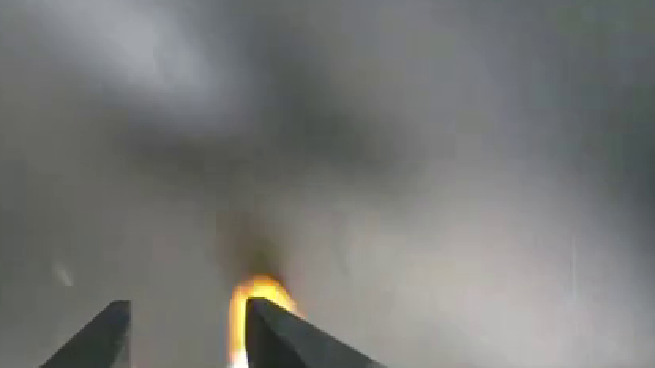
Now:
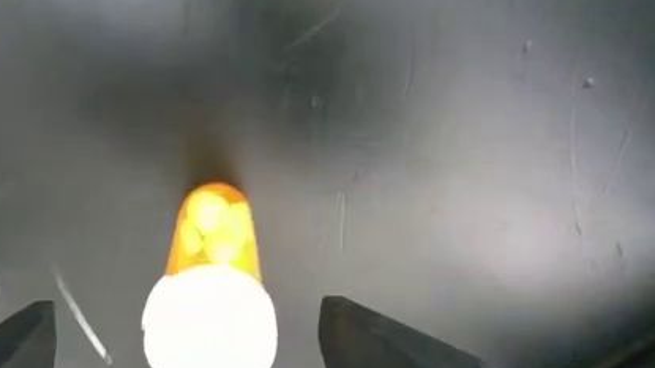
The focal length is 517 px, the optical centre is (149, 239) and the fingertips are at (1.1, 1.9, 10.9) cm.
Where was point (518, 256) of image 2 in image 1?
[526, 353]
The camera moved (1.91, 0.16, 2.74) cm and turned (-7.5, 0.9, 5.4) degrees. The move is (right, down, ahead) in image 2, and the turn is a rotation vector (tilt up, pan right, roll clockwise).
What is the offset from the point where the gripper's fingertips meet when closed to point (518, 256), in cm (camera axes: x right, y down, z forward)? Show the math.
In image 1: (526, 353)
Lens distortion: small
Without the rotation = (526, 353) rotated by (7.5, -0.9, -5.4) degrees = (514, 249)
Parallax in y = 249 - 256 = -7 px, too small to triangulate
Depth by eye ≈ 16.4 cm
Right of the camera ≈ 11.9 cm
Down from the camera ≈ 0.6 cm
Offset = (right, down, depth) - fingertips = (11.9, 0.6, 16.4) - (1.1, 1.9, 10.9) = (10.8, -1.3, 5.5) cm
Between the fingers? no
